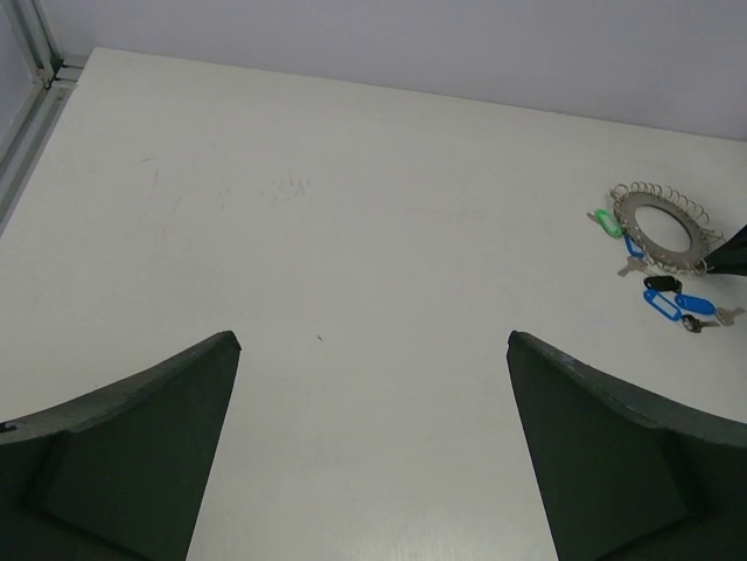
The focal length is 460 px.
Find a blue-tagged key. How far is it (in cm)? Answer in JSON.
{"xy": [696, 304], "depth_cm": 55.2}
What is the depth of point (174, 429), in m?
0.103
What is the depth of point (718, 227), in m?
0.657
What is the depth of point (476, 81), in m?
0.689
